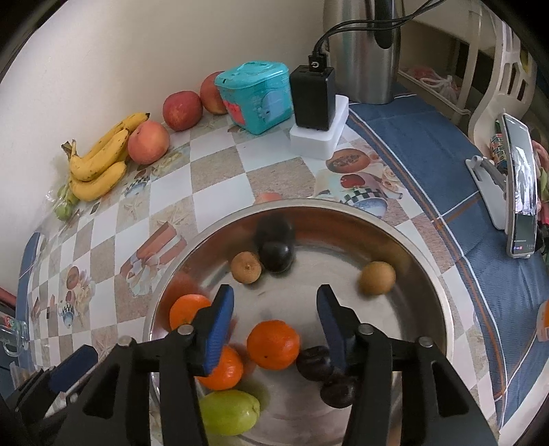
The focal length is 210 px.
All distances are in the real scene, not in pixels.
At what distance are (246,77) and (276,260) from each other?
0.20 meters

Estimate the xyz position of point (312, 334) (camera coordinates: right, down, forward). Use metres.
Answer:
(0.030, 0.076, 0.147)

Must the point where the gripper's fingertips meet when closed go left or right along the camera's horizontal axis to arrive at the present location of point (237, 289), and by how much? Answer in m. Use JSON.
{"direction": "left", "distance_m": 0.031}

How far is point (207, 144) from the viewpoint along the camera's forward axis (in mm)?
271

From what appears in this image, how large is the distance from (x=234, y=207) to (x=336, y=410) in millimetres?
208

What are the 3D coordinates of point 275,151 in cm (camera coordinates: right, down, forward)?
(0.3, -10.3, 24.1)

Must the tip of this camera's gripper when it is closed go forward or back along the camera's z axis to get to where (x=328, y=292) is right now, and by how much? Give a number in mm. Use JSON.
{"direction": "back", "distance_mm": 22}

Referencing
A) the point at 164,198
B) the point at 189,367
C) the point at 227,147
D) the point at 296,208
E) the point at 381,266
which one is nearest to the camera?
the point at 189,367

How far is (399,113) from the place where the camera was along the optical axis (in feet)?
0.81

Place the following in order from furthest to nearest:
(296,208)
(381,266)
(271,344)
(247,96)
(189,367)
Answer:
(247,96) → (296,208) → (381,266) → (271,344) → (189,367)

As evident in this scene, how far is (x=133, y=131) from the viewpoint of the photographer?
0.902ft

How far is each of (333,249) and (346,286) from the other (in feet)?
0.10

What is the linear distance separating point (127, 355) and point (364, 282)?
155mm

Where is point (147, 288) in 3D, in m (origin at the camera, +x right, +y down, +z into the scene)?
(-0.134, 0.056, 0.189)

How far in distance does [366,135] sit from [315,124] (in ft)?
0.27

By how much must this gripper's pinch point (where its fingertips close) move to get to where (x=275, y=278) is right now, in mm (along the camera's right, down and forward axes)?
(1, -1, 42)

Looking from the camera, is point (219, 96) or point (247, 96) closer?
point (247, 96)

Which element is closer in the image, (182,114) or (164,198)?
(164,198)

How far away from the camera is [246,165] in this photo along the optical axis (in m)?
0.23

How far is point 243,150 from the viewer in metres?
0.25

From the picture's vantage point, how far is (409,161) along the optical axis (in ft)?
0.66

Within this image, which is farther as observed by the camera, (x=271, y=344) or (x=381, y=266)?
(x=381, y=266)

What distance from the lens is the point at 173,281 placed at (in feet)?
0.51

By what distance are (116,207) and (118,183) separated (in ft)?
0.21

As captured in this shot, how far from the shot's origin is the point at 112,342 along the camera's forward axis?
0.17 meters

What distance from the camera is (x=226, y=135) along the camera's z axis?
274 millimetres

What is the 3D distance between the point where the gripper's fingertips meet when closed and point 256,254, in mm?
55
